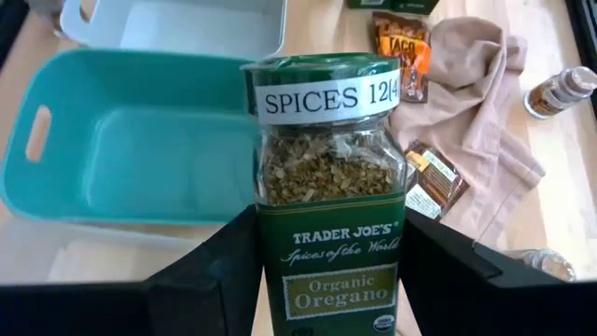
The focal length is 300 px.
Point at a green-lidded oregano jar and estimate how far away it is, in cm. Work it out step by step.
Pixel: (330, 162)
Edge pixels: (255, 201), (404, 191)
Size in the image = √((404 - 255)² + (201 - 191)²) = 149 px
True size ≈ 4.2 cm
Distance = focal length × true size / size in the image = 300 × 4.2 / 149 = 8.5 cm
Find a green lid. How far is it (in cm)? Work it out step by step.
Pixel: (324, 66)
Edge pixels: (248, 73), (398, 61)
Size in the image = √((398 - 248)² + (73 - 61)²) = 150 px
True size ≈ 3.9 cm
Distance = focal length × true size / size in the image = 300 × 3.9 / 150 = 7.8 cm
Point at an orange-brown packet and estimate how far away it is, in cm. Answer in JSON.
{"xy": [401, 32], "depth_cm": 38.5}
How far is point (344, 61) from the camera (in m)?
0.076
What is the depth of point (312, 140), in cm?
7.9
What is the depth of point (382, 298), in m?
0.091
